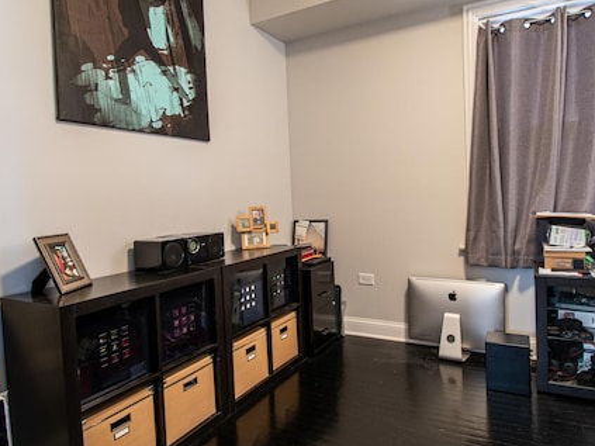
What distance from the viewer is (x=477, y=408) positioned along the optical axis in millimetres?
2104

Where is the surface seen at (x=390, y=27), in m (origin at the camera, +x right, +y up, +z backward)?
(0.76, 1.59, -3.01)

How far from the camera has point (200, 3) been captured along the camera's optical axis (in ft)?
8.46

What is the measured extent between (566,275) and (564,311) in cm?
28

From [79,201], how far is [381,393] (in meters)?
1.98

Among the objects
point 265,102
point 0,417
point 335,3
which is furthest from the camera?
point 265,102

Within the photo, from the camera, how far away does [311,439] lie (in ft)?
6.40

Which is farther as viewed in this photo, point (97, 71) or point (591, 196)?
point (591, 196)

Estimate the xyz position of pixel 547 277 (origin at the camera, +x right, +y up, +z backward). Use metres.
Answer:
(1.46, -0.32, -2.14)

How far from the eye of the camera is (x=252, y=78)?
3110mm

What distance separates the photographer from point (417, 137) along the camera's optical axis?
9.80 feet

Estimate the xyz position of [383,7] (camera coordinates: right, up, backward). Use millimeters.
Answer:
(663, 1653, -2843)

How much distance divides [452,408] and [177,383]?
1470 mm

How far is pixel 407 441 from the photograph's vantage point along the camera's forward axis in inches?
73.7

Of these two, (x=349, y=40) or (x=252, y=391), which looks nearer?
(x=252, y=391)

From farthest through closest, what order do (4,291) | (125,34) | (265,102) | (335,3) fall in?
(265,102) > (335,3) > (125,34) > (4,291)

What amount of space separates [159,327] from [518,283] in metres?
2.39

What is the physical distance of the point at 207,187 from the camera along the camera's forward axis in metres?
2.70

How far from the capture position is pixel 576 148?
2415 millimetres

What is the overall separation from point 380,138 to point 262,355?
74.7 inches

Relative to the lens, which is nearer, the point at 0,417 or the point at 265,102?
the point at 0,417

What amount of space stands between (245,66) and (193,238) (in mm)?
1568

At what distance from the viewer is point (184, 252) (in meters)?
2.16
